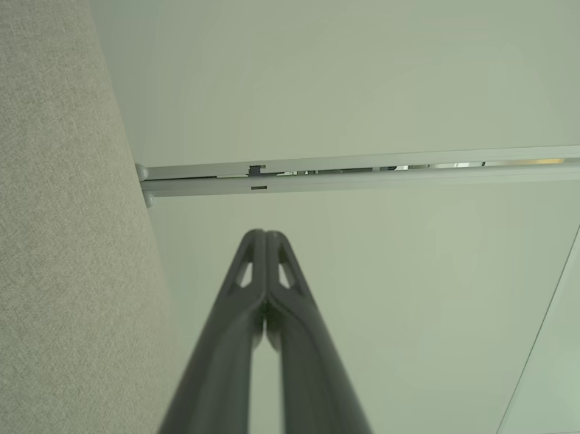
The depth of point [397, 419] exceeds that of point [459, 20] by 20.2 in.
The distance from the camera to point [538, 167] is 28.3 in.
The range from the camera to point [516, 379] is 42.0 in.
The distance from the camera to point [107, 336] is 11.7 in.
